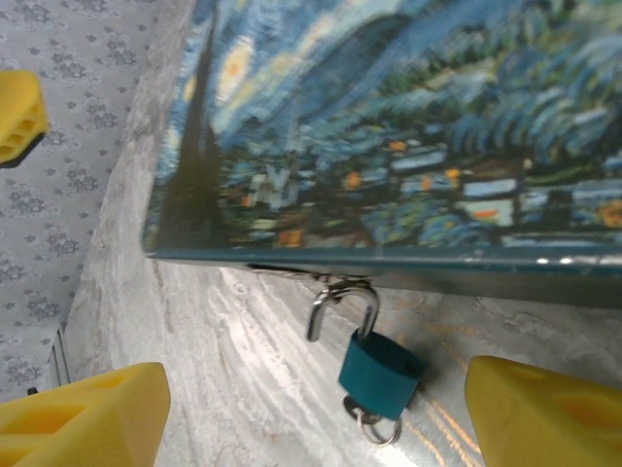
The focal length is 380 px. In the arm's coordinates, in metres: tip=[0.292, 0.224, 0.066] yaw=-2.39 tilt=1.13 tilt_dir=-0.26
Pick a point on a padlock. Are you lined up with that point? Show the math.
Padlock: pixel (381, 374)
Going straight down, the gripper lands at: (403, 381)
Error right in the image ≈ -0.004 m
Error up in the image ≈ 0.003 m
Image right, in the arm's axes = (cos(yaw), sin(yaw)) = (cos(-2.39), sin(-2.39)) = (-0.731, -0.683)
Image up, in the arm's axes = (-sin(yaw), cos(yaw)) = (0.683, -0.731)
Move = error right * image right + error up * image up = -0.004 * (-0.731, -0.683) + 0.003 * (0.683, -0.731) = (0.005, 0.001) m
Target = tip + move = (0.292, 0.224) + (0.005, 0.001) = (0.297, 0.225) m
Length of the move = sqrt(0.005^2 + 0.001^2) = 0.005 m
Lined up (within 0.02 m)? 0.005 < 0.02, so yes
